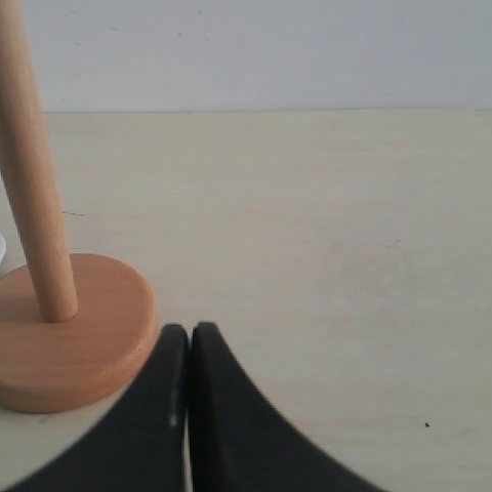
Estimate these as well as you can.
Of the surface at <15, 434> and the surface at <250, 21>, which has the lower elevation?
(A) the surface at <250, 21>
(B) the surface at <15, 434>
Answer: B
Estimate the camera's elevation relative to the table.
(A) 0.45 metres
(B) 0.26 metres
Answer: B
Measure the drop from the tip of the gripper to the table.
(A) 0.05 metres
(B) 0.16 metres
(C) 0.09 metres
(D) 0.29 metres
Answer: B
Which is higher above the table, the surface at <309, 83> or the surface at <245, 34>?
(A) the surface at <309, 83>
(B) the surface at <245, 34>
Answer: B
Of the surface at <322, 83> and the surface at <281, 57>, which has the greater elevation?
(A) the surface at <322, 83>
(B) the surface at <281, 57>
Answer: B
